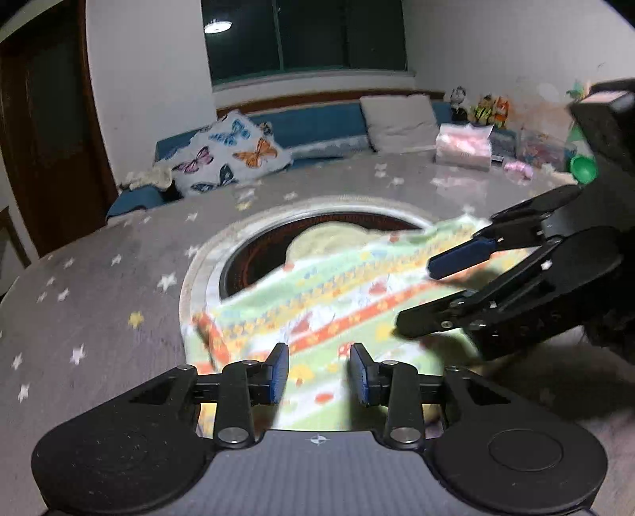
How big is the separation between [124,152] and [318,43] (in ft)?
6.453

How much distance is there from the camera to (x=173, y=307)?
25.9cm

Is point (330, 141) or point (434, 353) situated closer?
point (434, 353)

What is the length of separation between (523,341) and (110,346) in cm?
30.8

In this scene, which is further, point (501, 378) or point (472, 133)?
point (472, 133)

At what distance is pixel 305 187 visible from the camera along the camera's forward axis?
0.474 metres

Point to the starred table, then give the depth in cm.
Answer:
[99, 286], 30.3 cm

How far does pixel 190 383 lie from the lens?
0.279ft

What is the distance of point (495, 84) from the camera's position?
1676mm

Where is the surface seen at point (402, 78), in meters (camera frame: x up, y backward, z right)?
(2.046, -2.426, 0.849)

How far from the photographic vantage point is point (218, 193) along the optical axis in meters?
0.506

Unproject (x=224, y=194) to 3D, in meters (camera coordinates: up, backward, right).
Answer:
(0.153, -0.499, -0.172)

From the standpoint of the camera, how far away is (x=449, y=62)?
1.984 metres

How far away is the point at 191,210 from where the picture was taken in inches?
18.08

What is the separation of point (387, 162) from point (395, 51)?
2879 millimetres

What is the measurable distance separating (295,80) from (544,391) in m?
2.629

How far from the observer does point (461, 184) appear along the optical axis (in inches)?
17.51

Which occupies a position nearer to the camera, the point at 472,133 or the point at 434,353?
the point at 434,353

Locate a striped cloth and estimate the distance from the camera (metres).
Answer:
(337, 293), 0.229 metres
